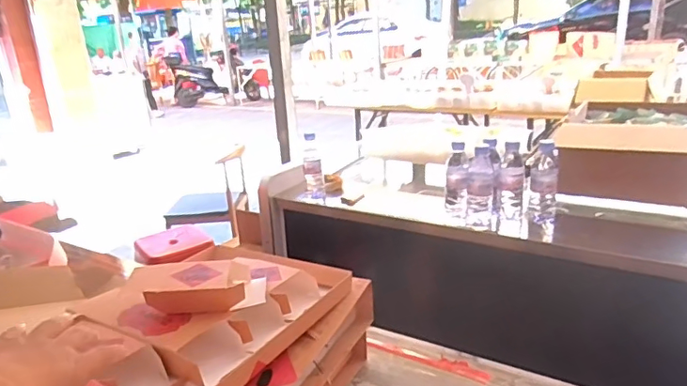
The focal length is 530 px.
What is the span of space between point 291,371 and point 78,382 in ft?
1.011

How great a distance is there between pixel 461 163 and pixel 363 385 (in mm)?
615

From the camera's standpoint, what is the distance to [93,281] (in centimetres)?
121.7

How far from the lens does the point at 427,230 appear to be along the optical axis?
1308 mm

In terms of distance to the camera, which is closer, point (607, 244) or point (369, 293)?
point (369, 293)

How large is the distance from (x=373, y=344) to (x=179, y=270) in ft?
1.261

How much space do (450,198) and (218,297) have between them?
724mm

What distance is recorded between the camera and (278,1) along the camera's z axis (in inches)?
106.21

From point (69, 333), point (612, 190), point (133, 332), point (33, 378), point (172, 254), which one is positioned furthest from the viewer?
point (172, 254)

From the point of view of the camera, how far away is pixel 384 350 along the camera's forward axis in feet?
3.001

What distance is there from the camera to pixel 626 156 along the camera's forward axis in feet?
4.153

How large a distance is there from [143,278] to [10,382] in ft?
1.154

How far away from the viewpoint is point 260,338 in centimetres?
70.8

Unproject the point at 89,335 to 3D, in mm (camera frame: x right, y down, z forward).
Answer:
(-245, 138, 492)

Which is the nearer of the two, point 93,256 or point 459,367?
point 459,367

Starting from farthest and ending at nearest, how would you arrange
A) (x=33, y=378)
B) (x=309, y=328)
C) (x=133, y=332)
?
1. (x=309, y=328)
2. (x=133, y=332)
3. (x=33, y=378)

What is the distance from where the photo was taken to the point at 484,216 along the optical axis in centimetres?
123.1

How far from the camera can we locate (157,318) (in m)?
0.679

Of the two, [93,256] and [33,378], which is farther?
[93,256]

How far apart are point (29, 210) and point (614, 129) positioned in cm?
161.8

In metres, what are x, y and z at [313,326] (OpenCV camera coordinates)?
(-0.043, 0.192, 0.749)

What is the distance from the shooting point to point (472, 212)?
1245 millimetres

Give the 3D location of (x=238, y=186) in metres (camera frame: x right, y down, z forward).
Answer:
(-0.591, -0.036, 2.930)
